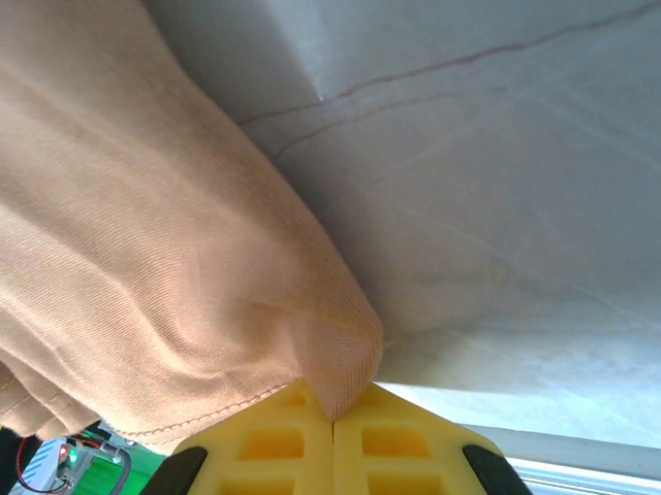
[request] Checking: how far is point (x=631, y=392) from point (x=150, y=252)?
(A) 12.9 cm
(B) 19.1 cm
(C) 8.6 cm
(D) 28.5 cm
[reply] C
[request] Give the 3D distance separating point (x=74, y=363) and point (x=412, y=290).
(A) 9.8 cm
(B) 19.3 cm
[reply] A
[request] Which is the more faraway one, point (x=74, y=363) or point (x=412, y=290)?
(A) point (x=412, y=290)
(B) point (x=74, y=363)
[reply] B
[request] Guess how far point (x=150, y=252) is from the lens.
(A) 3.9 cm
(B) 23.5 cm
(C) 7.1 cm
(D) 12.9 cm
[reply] C
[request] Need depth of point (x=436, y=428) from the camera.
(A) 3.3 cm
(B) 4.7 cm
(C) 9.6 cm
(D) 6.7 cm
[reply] D
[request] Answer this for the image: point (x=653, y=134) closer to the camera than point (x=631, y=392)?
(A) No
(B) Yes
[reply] B
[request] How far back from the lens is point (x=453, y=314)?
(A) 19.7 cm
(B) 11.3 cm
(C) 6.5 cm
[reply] C
